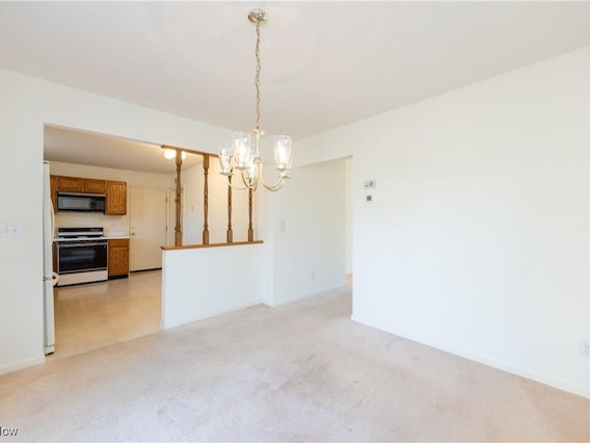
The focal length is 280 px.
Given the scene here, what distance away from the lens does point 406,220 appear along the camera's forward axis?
3.02m

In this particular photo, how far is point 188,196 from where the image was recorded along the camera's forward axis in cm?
645

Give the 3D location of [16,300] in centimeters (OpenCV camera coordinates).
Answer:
(-237, 67, 232)

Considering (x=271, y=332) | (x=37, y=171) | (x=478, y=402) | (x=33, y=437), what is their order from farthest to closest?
(x=271, y=332), (x=37, y=171), (x=478, y=402), (x=33, y=437)

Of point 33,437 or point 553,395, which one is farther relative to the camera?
point 553,395

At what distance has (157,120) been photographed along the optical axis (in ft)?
10.3

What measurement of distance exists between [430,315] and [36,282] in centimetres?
372

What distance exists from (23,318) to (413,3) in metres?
3.75

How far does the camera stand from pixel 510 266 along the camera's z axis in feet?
7.73

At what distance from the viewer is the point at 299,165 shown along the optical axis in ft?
14.0

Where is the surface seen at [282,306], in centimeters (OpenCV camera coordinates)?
(-20, 124, 406)

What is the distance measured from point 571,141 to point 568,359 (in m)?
1.63

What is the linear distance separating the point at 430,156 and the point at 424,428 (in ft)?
7.57

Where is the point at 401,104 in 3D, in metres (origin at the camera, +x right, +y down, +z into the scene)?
(1.13, -1.25, 2.96)

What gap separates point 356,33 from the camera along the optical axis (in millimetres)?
1822

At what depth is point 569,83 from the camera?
2.08 metres

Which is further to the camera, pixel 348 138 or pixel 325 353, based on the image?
pixel 348 138

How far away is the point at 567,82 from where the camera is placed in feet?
6.85

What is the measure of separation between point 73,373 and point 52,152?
13.8 ft

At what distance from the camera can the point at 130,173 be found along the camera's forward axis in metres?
6.38

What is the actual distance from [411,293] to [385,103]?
2044mm

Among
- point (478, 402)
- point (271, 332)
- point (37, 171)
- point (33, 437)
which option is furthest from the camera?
point (271, 332)

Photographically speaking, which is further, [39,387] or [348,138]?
[348,138]
